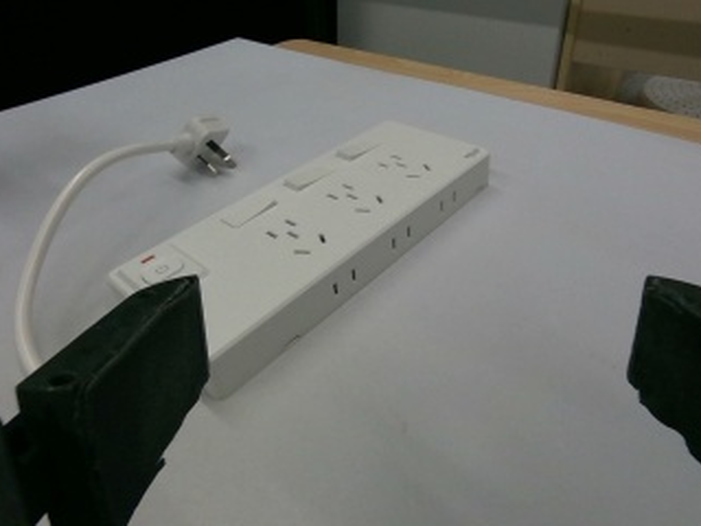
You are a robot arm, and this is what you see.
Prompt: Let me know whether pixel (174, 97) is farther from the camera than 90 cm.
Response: Nope

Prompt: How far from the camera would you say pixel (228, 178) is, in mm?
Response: I'd say 346 mm.

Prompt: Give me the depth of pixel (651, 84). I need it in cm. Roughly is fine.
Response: Looks like 166 cm.

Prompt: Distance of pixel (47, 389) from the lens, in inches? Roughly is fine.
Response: Somewhere near 2 in.

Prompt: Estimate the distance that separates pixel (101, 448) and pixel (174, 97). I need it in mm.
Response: My estimate is 489 mm.

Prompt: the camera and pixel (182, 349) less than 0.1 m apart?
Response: Yep

